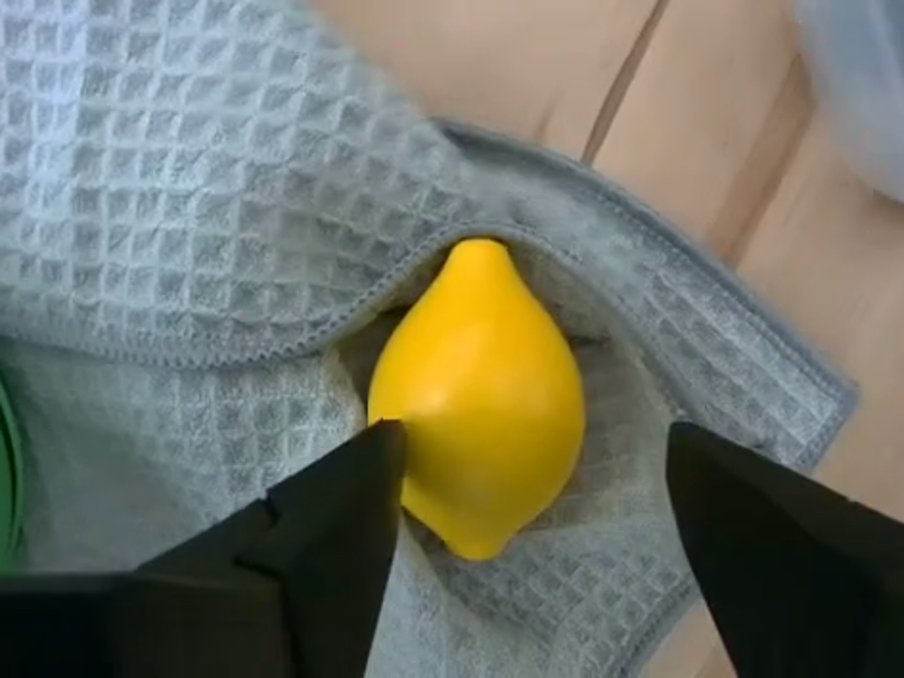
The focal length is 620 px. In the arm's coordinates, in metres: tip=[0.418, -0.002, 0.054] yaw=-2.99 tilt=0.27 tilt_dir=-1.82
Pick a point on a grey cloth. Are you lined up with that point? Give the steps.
Grey cloth: at (150, 180)
Spot straight below the gripper: (527, 431)
Error right in the picture ≈ -0.071 m
Error up in the picture ≈ 0.048 m
Picture right, in the arm's axes = (cos(yaw), sin(yaw)) = (cos(-2.99), sin(-2.99)) = (-0.989, -0.151)
Picture up, in the arm's axes = (-sin(yaw), cos(yaw)) = (0.151, -0.989)
Move = error right × picture right + error up × picture up = -0.071 × (-0.989, -0.151) + 0.048 × (0.151, -0.989) = (0.077, -0.037) m
New position = tip + move = (0.418, -0.002) + (0.077, -0.037) = (0.495, -0.039) m
Distance to move = √(0.077² + (-0.037)²) = 0.085 m
Lined up (within 0.02 m)? 0.085 ≥ 0.02, so no
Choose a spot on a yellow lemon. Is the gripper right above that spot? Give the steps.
Yellow lemon: at (475, 403)
Spot straight below the gripper: (527, 431)
Error right in the picture ≈ -0.010 m
Error up in the picture ≈ 0.007 m
Picture right, in the arm's axes = (cos(yaw), sin(yaw)) = (cos(-2.99), sin(-2.99)) = (-0.989, -0.151)
Picture up, in the arm's axes = (-sin(yaw), cos(yaw)) = (0.151, -0.989)
Move = error right × picture right + error up × picture up = -0.010 × (-0.989, -0.151) + 0.007 × (0.151, -0.989) = (0.011, -0.005) m
New position = tip + move = (0.418, -0.002) + (0.011, -0.005) = (0.429, -0.007) m
Distance to move = √(0.011² + (-0.005)²) = 0.012 m
Lined up (within 0.02 m)? 0.012 < 0.02, so yes
